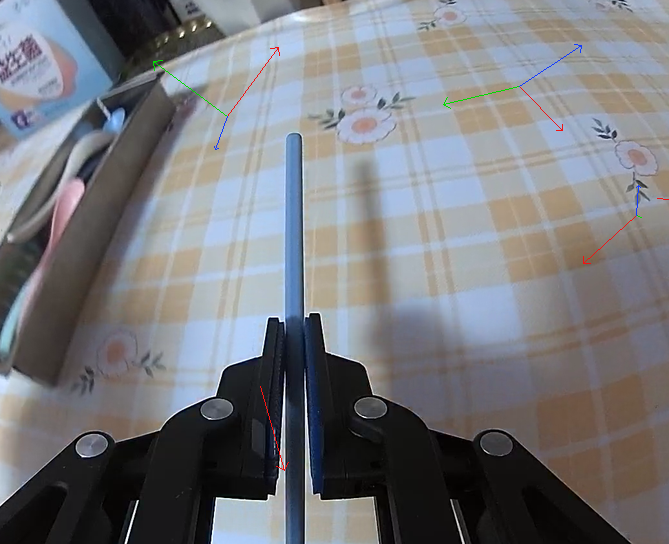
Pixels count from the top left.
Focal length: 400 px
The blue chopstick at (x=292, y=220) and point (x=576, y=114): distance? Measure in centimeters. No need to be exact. 20cm
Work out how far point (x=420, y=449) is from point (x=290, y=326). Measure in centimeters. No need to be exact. 6cm
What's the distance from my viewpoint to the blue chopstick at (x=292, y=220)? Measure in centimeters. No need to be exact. 15cm
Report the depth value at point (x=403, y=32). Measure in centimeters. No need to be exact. 31cm
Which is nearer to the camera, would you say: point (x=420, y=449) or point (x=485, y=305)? Point (x=420, y=449)
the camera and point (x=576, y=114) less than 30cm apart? Yes
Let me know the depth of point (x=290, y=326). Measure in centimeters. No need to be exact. 12cm
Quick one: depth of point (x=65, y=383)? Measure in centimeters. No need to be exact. 20cm
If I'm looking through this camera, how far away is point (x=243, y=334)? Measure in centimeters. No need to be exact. 19cm
